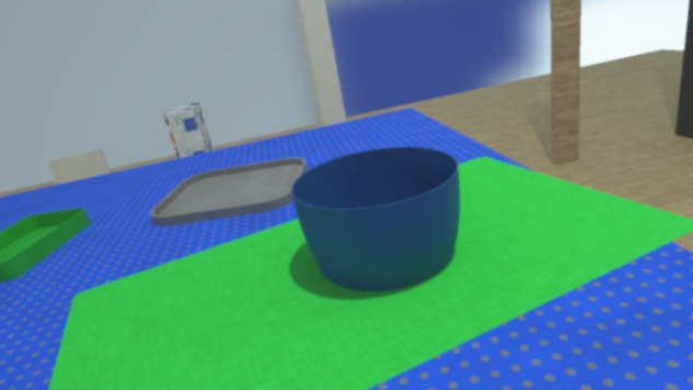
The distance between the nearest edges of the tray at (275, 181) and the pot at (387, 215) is 0.146 m.
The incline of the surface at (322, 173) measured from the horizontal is 89 deg.
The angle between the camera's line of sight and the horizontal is 22 deg.
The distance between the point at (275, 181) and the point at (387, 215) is 0.419 m.
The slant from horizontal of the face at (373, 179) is 85 deg.
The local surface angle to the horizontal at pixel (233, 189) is 0 deg.
